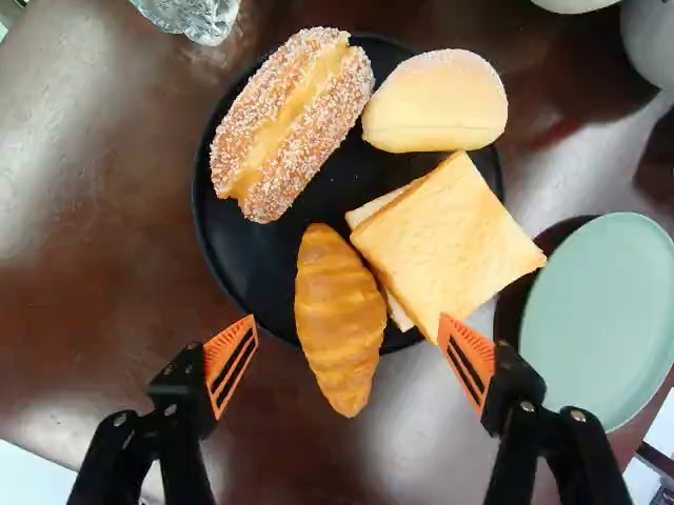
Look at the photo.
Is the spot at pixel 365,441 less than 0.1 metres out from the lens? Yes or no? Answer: no
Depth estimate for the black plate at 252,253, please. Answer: 0.195 metres
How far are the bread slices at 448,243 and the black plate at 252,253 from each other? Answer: 0.149 metres
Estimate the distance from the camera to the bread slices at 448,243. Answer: 0.186 metres
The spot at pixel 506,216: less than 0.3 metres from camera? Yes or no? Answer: yes
